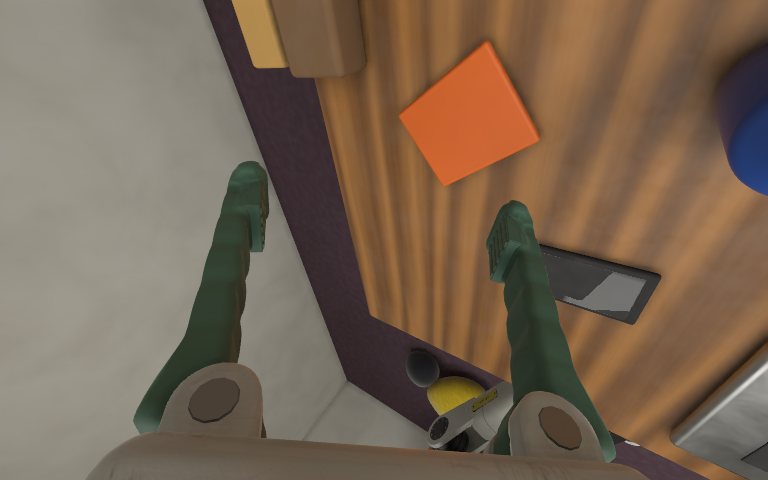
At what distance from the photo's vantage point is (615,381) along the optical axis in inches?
15.93

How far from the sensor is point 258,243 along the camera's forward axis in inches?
5.60

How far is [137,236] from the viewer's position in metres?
1.555

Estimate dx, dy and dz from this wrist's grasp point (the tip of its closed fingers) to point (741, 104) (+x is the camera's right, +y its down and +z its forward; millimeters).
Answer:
(185, -52, -14)

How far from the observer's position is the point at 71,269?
1.381 meters

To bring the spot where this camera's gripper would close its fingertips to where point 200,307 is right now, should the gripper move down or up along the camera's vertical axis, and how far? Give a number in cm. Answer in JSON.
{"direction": "down", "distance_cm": 3.7}

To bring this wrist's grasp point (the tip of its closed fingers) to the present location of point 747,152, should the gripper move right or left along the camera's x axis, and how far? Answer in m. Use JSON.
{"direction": "right", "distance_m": 0.177}

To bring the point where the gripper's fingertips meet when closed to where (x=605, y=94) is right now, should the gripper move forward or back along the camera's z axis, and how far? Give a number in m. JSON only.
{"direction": "forward", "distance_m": 0.070}

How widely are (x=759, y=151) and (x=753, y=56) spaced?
0.087m

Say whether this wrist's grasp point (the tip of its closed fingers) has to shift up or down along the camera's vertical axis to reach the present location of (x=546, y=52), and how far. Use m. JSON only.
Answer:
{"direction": "up", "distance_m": 0.133}

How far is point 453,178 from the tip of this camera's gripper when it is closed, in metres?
0.207

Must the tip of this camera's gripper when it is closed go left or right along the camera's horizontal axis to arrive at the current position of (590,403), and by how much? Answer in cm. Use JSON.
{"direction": "right", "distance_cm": 5.3}

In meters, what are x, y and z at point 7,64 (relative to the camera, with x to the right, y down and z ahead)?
(-1.319, -0.615, 1.094)

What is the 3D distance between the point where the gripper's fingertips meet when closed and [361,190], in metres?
0.304

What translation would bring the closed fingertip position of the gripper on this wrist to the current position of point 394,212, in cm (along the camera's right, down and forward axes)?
(1.5, -2.2, 28.3)

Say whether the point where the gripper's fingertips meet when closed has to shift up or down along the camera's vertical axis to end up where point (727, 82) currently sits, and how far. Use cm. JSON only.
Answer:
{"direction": "up", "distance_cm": 8.0}

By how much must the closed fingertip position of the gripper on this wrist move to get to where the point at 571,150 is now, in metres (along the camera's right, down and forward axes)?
(0.169, -0.062, 0.106)

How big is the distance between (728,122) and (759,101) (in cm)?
2.3

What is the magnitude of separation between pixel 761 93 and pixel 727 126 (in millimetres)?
21

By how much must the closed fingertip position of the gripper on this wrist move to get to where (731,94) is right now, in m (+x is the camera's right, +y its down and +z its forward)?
(0.200, -0.065, 0.004)
